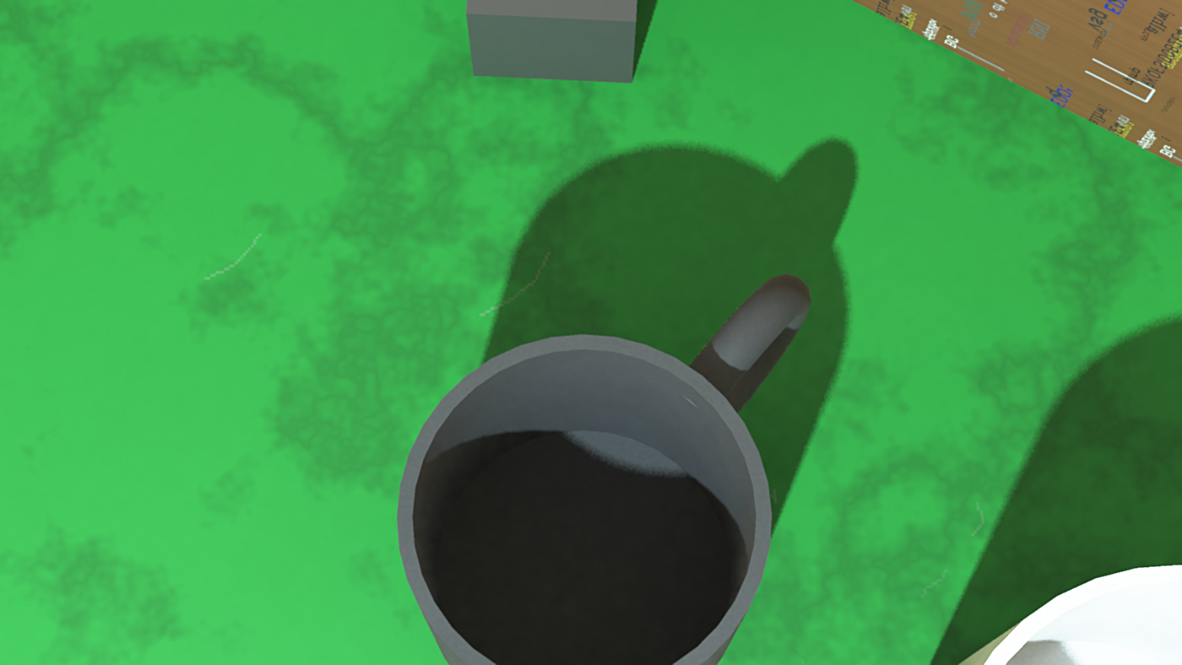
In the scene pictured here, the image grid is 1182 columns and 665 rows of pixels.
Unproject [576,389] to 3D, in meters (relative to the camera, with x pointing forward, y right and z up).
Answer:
(0.473, -0.003, -0.012)

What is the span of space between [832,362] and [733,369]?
0.252 feet

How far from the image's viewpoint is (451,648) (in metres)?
0.426

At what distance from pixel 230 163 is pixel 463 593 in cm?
11.8

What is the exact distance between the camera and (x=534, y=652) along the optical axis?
50.0 cm

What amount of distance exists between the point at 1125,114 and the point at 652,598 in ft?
0.516

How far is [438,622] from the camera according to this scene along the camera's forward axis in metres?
0.427

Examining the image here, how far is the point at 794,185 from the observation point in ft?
1.747

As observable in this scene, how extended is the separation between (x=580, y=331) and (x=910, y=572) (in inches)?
3.68

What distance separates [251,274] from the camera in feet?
1.726

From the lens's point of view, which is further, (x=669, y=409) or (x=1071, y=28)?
(x=1071, y=28)

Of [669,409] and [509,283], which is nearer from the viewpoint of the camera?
[669,409]

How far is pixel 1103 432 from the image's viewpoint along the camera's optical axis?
1.698ft

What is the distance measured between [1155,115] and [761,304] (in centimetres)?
12.1

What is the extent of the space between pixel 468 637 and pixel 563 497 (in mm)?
38

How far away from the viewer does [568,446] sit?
51.2 centimetres

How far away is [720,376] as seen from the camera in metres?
0.449

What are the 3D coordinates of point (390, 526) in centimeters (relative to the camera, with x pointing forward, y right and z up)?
(51.1, -4.5, -4.4)

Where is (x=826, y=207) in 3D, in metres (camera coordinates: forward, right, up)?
(0.531, 0.055, 0.030)

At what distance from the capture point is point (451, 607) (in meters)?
0.502

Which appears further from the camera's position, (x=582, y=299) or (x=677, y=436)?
(x=582, y=299)
